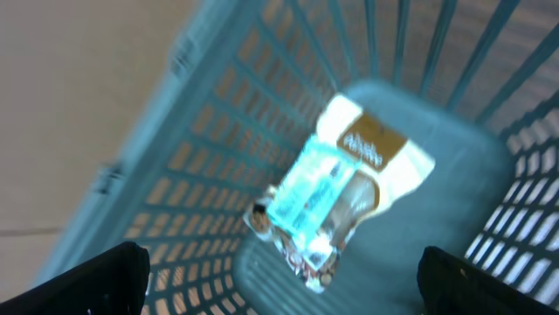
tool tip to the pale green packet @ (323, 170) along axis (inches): 9.4
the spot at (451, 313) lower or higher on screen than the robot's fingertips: lower
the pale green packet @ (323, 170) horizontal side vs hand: right
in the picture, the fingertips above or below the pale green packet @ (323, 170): below
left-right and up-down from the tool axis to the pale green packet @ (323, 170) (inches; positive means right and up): (2.1, -3.8)
